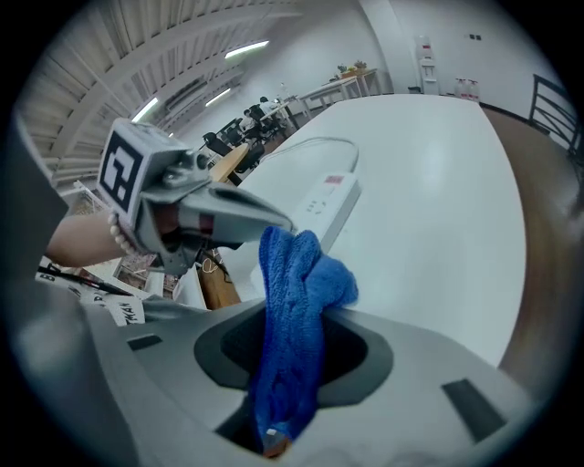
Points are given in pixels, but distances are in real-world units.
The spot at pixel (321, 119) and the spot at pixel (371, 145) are 13.7in apart.
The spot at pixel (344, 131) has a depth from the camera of 11.5in.
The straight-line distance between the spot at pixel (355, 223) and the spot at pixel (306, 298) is 4.2in.
